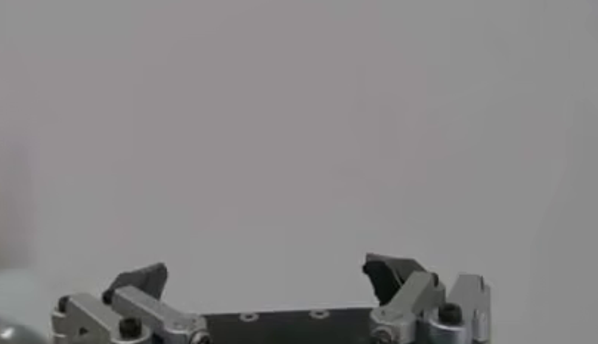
Q1. Which one's nearer, the spot at pixel <445, 145> or the spot at pixel <141, 129>?
A1. Pretty sure it's the spot at pixel <445, 145>.

Q2. Give me the direct distance from the spot at pixel <126, 114> to the spot at pixel <445, 145>. (Unit: cm) Roughly is fine.
A2. ~40 centimeters

Q3. Checking: how far is the spot at pixel <554, 139> from my camera right now? (Unit: cm) Roughly is fine.
A3. The camera is 34 centimeters from the spot at pixel <554, 139>.

Q4. I'd like the distance from the camera to the spot at pixel <572, 306>. (Unit: cm) Roughly is fine.
A4. Estimated at 35 centimeters.

Q5. How far away does the spot at pixel <126, 114> sit from the point where this was shot? (Unit: cm) Roughly is fine.
A5. Roughly 61 centimeters from the viewpoint.

Q6. How far into the scene is the spot at pixel <439, 52>, counting from the camera? (Unit: cm) Roughly is fine.
A6. The depth is 38 centimeters.

